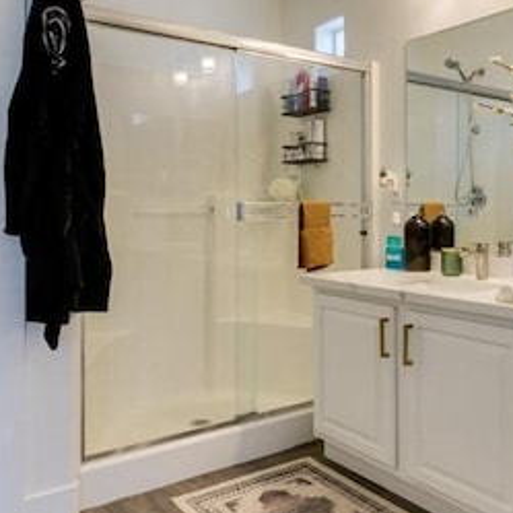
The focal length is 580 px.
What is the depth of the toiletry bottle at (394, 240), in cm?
276.0
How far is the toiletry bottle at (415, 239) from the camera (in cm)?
266.8
